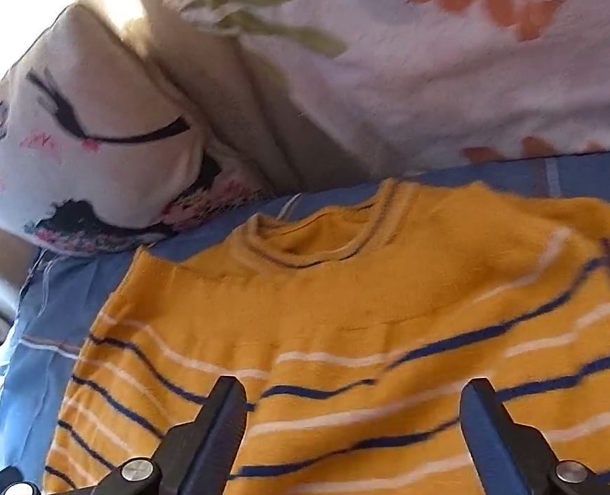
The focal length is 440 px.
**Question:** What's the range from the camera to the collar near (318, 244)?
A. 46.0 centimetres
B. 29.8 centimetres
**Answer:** B

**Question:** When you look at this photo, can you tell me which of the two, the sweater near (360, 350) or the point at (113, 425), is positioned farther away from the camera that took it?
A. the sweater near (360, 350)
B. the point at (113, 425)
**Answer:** B

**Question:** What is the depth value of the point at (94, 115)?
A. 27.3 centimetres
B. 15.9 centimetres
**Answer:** A

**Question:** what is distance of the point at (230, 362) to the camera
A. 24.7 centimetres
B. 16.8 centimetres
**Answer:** A

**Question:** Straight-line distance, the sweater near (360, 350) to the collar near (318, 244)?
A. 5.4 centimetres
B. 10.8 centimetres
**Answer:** B

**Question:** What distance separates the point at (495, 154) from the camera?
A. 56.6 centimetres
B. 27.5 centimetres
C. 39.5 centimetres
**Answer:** B

